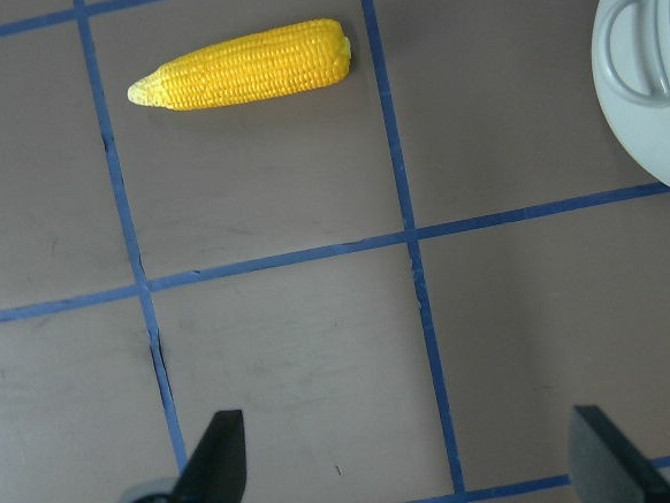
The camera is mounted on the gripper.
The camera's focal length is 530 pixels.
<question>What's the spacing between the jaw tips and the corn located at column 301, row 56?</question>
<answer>31.5 centimetres</answer>
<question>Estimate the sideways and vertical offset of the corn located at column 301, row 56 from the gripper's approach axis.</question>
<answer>left 5.8 centimetres / up 16.2 centimetres</answer>
